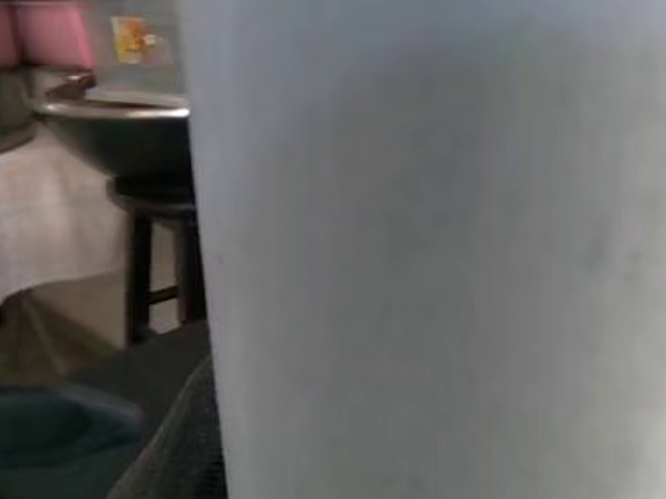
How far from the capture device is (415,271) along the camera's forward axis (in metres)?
0.053

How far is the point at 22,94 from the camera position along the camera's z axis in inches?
34.65

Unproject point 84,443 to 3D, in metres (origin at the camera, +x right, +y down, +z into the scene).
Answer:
(-0.085, 0.067, 0.249)

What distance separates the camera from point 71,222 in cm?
89.3

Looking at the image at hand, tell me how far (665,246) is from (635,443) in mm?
16

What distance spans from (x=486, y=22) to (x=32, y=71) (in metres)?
0.940

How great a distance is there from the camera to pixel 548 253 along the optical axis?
2.04 inches

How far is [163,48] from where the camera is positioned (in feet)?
2.258

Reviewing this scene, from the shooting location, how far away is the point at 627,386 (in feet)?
0.179

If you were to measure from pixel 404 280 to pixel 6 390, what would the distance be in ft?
0.751

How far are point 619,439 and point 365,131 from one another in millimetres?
31

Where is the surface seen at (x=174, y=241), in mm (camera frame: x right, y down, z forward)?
(-170, -8, 780)

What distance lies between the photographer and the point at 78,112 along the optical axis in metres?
0.695

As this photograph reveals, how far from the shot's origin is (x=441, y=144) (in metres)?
0.050

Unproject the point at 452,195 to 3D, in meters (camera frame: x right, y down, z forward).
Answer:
(0.009, -0.004, 0.051)

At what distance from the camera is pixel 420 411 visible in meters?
0.056

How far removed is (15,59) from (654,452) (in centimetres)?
93.6

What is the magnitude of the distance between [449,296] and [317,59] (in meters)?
0.020
